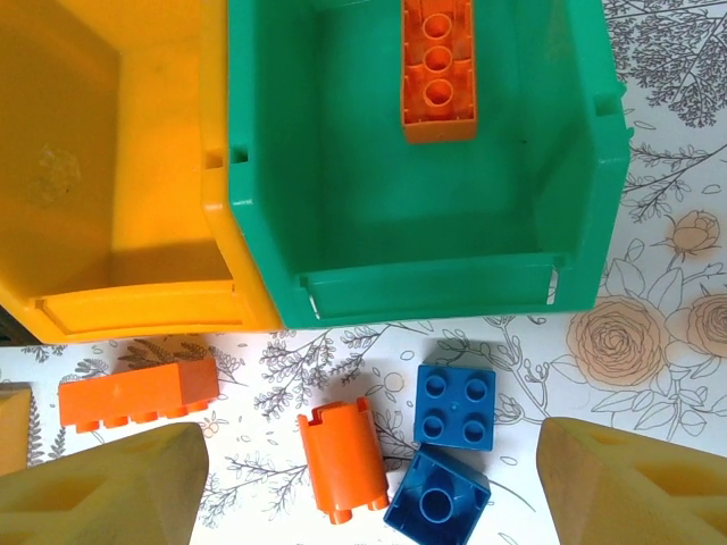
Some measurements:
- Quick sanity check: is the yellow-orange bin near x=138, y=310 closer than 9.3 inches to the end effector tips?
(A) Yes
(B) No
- A
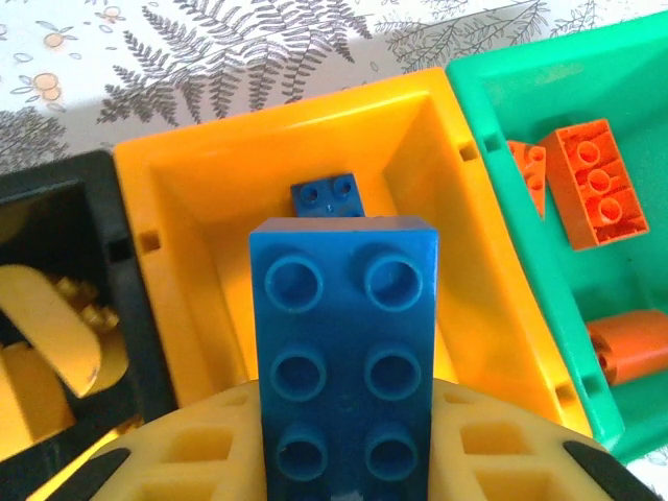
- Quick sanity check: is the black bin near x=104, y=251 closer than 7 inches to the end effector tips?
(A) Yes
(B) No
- A
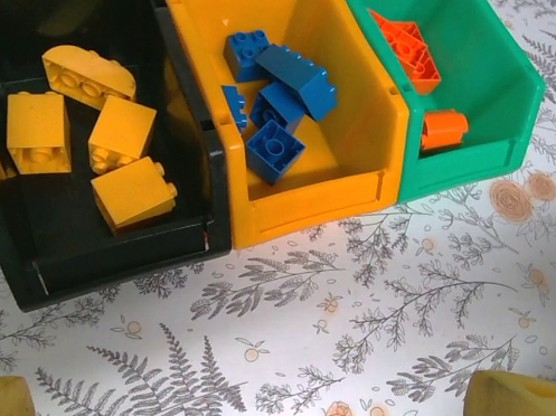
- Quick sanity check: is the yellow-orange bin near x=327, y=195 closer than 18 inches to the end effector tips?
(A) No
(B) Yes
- B
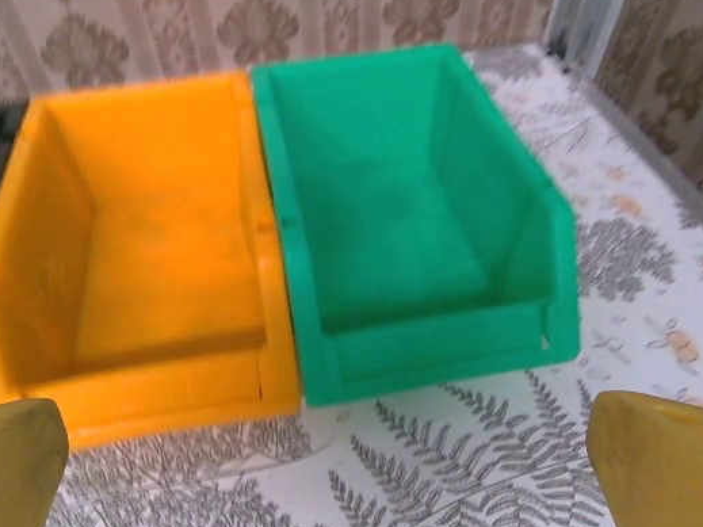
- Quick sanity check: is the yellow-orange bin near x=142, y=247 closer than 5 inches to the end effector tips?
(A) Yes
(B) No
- B
